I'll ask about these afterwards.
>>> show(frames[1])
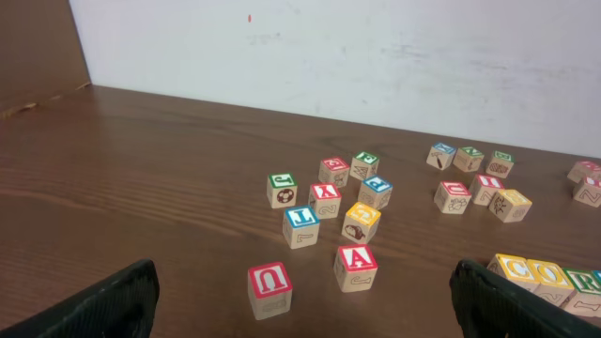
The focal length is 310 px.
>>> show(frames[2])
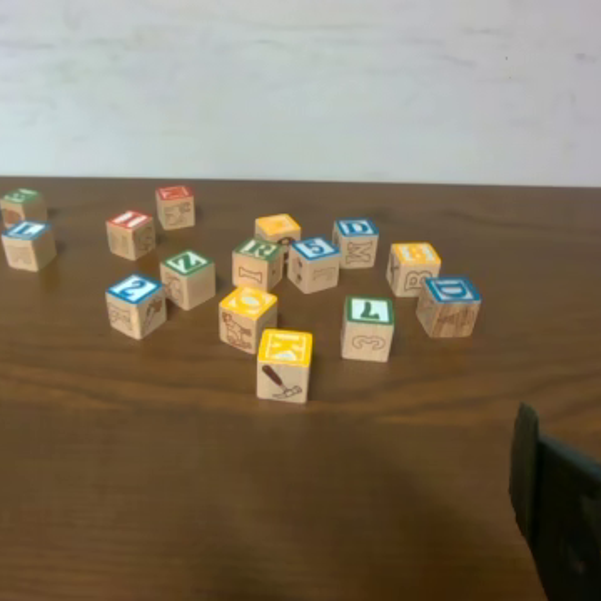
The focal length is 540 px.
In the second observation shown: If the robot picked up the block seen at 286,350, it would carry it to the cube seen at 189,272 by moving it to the left in the frame.
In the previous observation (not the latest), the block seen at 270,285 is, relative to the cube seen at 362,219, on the left.
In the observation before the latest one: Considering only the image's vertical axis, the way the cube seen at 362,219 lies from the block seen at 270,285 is up.
